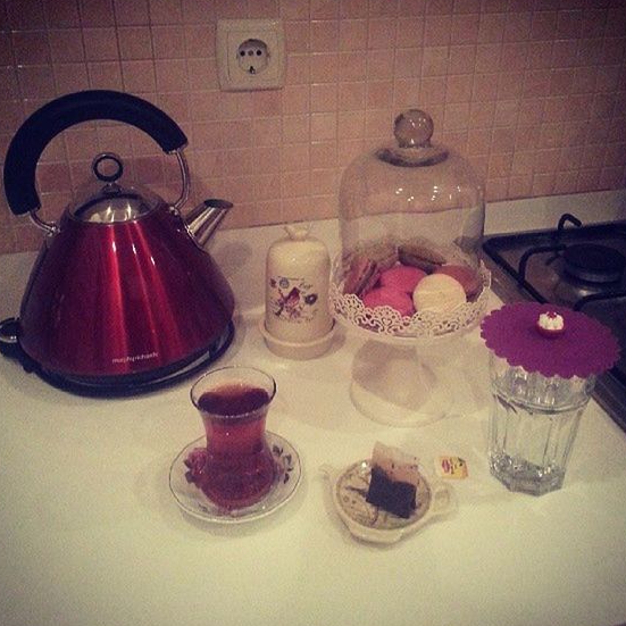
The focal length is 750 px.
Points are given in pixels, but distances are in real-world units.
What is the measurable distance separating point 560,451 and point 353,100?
0.56m

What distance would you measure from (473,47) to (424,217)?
24 centimetres

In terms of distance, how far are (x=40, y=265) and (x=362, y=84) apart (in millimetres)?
491

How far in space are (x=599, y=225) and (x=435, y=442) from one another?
57cm

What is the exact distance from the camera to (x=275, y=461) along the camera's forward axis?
735 millimetres

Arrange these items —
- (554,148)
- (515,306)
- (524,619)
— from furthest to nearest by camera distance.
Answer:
(554,148) > (515,306) > (524,619)

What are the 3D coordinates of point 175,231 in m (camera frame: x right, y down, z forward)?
(-0.15, -0.09, 0.83)

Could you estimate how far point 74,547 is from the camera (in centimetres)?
66

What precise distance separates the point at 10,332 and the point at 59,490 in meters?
0.24

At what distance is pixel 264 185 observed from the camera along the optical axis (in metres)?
1.07

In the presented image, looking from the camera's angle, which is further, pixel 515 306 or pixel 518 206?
pixel 518 206

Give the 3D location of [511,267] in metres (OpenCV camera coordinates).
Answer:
(0.28, -0.06, 1.05)

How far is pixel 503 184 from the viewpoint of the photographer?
3.85 feet

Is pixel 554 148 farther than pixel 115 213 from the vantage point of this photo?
Yes

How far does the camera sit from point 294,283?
878 millimetres

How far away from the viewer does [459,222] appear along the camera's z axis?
1083mm

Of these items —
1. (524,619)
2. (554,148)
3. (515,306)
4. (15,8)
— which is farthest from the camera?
(554,148)

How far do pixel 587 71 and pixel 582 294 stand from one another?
350 mm

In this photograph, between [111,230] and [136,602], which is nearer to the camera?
[136,602]

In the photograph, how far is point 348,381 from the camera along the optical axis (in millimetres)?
873

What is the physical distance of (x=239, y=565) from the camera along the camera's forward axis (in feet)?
2.11

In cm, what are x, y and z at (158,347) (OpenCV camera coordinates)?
(-16, 4, 81)

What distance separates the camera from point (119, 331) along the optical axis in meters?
0.79
